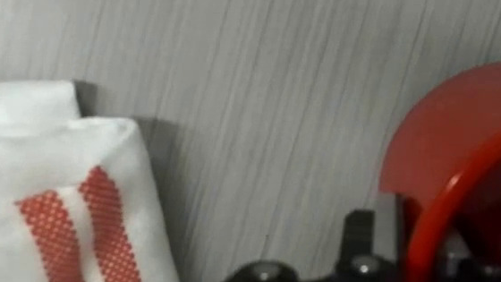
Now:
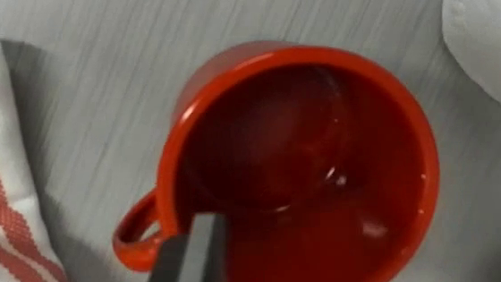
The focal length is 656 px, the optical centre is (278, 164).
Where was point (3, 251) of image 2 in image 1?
out of view
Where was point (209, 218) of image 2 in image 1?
on the gripper
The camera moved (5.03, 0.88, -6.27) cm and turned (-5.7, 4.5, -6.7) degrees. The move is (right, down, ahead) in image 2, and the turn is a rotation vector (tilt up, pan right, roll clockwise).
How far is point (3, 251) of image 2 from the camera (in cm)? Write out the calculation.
In image 1: out of view, so can't triangulate
Estimated depth: about 24.2 cm
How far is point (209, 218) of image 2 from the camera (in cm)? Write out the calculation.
In image 1: it moves with the camera, so can't triangulate
Estimated depth: about 14.8 cm
